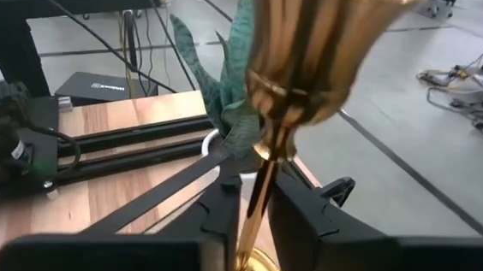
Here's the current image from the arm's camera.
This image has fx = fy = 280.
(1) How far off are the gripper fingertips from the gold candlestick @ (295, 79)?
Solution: 53 mm.
